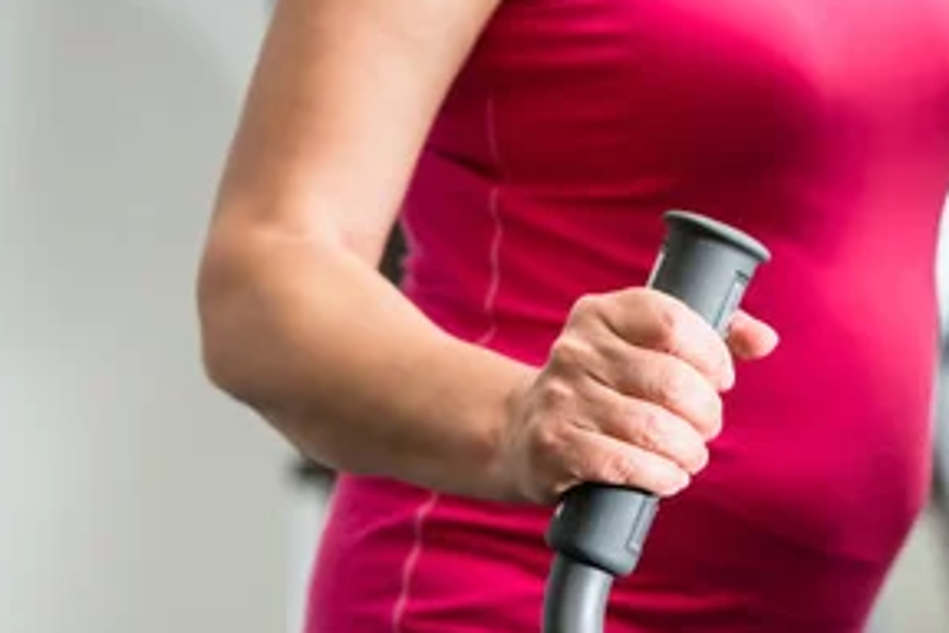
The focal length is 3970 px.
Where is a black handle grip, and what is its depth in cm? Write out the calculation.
Position in the image: (716, 298)
Opposite edges: (588, 565), (723, 225)
Size in the image = √((723 - 588)² + (565 - 225)²) = 366 px
Physical size ≈ 16.0 cm
Depth = focal length · physical size / size in the image = 3970 · 16.0 / 366 = 173.6 cm
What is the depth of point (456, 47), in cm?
202.7
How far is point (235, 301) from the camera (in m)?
1.974
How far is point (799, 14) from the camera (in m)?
2.086
